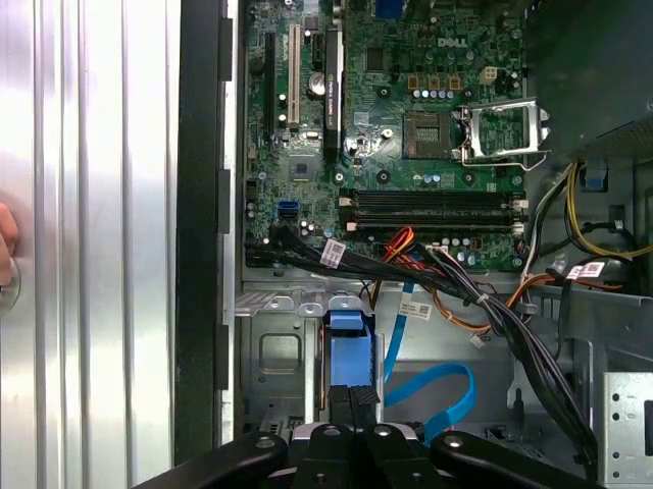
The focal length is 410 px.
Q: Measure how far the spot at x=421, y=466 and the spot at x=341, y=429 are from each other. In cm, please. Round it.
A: About 3 cm apart.
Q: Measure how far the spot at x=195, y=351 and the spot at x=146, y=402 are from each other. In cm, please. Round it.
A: About 22 cm apart.
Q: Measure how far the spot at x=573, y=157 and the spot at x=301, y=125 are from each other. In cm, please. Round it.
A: About 23 cm apart.
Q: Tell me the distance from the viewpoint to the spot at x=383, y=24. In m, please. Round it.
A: It's about 0.36 m away.
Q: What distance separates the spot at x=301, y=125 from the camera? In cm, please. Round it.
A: 35 cm, roughly.
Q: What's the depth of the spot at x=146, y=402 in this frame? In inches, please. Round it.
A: 14 in from the camera.
